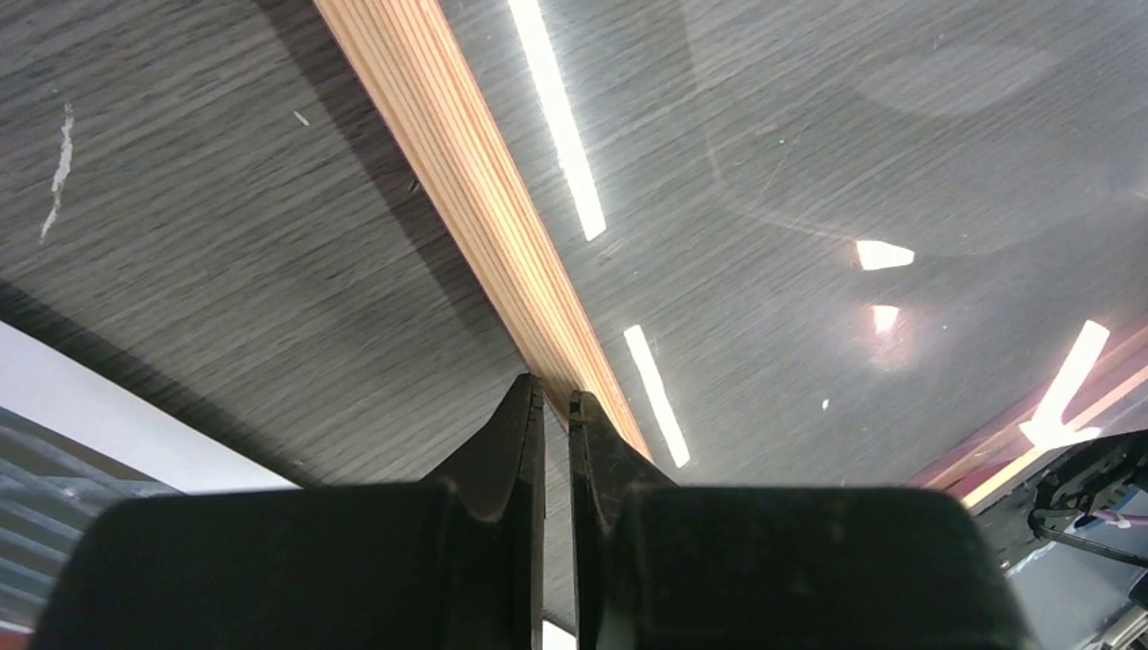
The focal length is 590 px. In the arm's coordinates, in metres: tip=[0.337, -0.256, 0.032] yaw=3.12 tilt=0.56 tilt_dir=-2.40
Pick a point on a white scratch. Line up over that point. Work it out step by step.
White scratch: pixel (69, 121)
Spot straight below the gripper: (531, 358)
Error right in the picture ≈ -0.085 m
Error up in the picture ≈ 0.071 m
Picture right, in the arm's axes = (cos(yaw), sin(yaw)) = (cos(3.12), sin(3.12)) = (-1.000, 0.022)
Picture up, in the arm's axes = (-sin(yaw), cos(yaw)) = (-0.022, -1.000)
Move = error right × picture right + error up × picture up = -0.085 × (-1.000, 0.022) + 0.071 × (-0.022, -1.000) = (0.083, -0.073) m
Target = tip + move = (0.337, -0.256) + (0.083, -0.073) = (0.420, -0.329) m
Length of the move = √(0.083² + (-0.073)²) = 0.111 m
Lined up before the move (within 0.02 m)? 0.111 ≥ 0.02, so no
